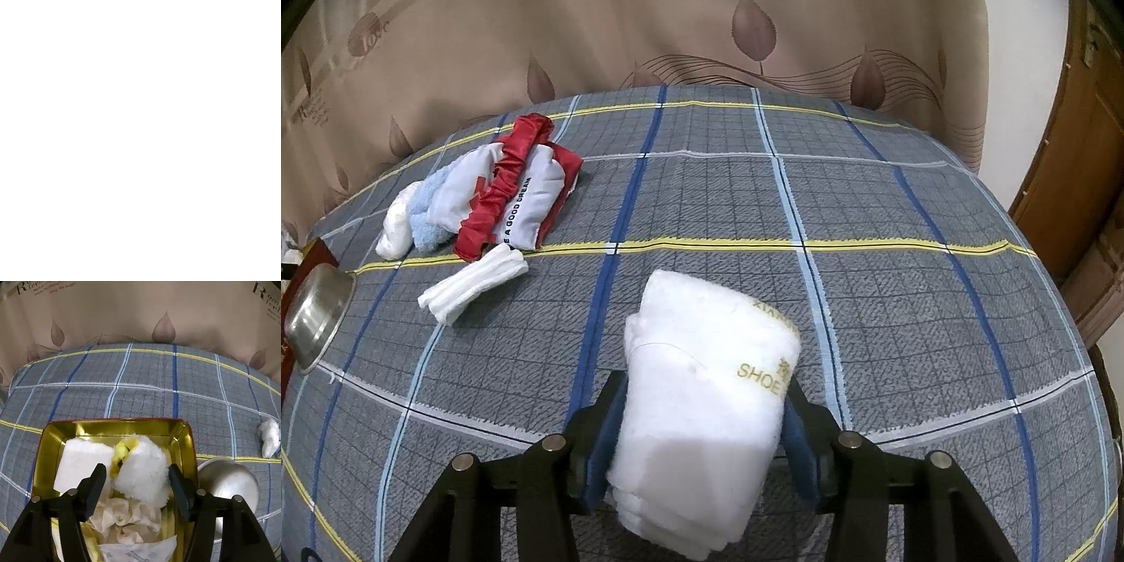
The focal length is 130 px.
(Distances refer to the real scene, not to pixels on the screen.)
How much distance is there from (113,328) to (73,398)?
187 millimetres

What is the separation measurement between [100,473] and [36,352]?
0.465m

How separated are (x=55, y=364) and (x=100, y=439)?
26.4cm

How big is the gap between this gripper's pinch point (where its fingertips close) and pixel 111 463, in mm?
27

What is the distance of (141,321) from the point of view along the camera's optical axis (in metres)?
0.225

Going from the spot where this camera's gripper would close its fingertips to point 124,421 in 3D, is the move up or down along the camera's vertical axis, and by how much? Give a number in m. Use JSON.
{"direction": "up", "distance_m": 0.043}

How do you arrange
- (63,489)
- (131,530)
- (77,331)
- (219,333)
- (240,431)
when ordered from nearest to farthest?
(131,530), (63,489), (240,431), (219,333), (77,331)

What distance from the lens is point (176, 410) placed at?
19.8 centimetres

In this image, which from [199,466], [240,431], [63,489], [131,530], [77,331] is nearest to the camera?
[131,530]

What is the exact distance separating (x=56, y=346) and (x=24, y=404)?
20.0cm

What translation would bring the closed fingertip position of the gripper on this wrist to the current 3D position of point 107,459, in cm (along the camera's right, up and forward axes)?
(-3.1, 0.3, 0.5)

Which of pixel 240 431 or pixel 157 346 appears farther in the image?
pixel 157 346

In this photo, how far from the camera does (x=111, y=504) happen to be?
10.2 centimetres

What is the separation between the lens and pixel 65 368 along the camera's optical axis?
0.828 feet

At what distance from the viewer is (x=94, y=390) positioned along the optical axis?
0.707 ft

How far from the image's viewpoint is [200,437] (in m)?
0.178

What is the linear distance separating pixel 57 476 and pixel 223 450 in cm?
22.8

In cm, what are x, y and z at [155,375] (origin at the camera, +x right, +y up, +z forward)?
(2.8, 8.5, 23.2)

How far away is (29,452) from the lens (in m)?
0.159

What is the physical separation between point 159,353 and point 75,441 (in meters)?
0.239

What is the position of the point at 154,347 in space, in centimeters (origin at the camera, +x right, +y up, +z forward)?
(3.2, 17.0, 26.7)

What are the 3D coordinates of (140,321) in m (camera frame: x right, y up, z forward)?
(0.001, 0.215, 0.225)

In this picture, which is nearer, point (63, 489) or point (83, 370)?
point (63, 489)

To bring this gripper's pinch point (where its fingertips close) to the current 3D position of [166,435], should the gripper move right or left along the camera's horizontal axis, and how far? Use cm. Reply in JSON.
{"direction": "right", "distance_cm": 3.7}

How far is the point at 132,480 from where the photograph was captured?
108 millimetres

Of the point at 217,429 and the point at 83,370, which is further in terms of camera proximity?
the point at 83,370

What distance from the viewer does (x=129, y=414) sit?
0.631 ft
